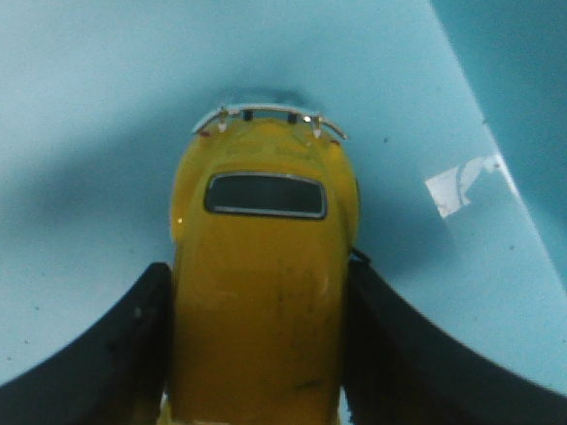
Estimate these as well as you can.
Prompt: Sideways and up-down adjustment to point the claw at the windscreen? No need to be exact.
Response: Right by 0 centimetres and up by 3 centimetres.

